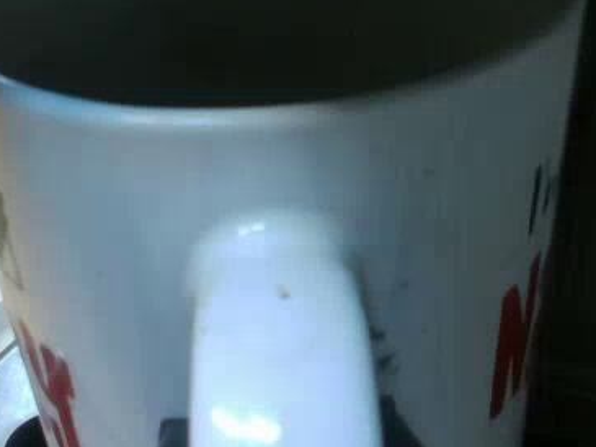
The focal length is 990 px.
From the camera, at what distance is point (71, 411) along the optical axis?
0.438 feet

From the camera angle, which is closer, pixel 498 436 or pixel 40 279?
pixel 40 279

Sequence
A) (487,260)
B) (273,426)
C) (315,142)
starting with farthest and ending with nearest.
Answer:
(487,260), (315,142), (273,426)

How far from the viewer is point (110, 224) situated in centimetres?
10.9

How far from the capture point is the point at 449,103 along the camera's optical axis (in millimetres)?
109

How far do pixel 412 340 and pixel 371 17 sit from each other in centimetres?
4.0

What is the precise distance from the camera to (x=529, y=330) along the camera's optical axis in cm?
14.9

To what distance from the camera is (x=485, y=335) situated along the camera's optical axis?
0.438 feet

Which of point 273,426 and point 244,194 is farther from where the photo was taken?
point 244,194

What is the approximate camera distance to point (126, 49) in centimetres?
11.9

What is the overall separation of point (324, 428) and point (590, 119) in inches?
3.76

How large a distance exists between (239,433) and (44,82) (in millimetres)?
48

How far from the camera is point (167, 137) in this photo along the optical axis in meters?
0.102

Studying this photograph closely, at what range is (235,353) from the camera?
9.0 cm

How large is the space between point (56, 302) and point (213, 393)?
41 mm

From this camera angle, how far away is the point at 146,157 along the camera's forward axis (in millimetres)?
103

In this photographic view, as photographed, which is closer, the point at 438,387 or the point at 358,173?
the point at 358,173

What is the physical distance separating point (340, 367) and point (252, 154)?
0.087ft

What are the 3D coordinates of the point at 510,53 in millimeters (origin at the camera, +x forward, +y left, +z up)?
(112, -24, 19)

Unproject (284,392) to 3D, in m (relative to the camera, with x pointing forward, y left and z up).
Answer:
(0.087, 0.001, -0.015)

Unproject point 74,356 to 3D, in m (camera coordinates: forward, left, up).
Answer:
(0.125, 0.028, -0.017)

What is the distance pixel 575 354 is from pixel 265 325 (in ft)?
0.382

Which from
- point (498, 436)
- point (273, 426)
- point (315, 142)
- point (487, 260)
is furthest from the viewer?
point (498, 436)
